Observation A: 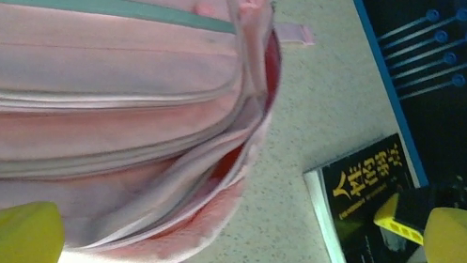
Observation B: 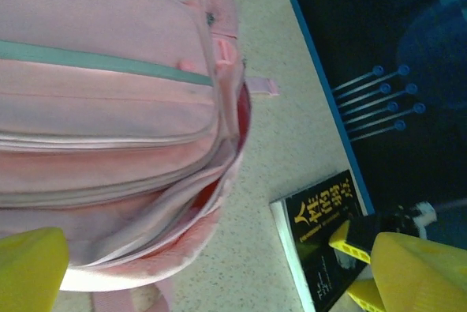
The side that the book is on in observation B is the right.
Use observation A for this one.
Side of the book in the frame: right.
